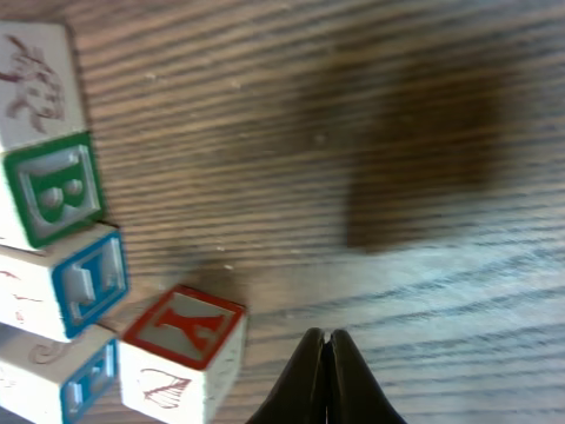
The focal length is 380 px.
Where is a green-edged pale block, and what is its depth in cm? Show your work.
Position in the image: (26, 190)
Edges: (15, 150), (34, 248)
Span in the image = √((34 − 15)² + (248 − 150)²) = 100 px
Real span ≈ 2.8 cm
Depth = focal length × real span ÷ span in the image = 380 × 2.8 ÷ 100 = 10.6 cm
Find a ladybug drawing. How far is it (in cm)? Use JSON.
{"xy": [39, 95], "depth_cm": 10.4}
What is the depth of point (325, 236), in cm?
11.5
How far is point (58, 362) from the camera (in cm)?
14.2
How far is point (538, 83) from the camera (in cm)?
8.5
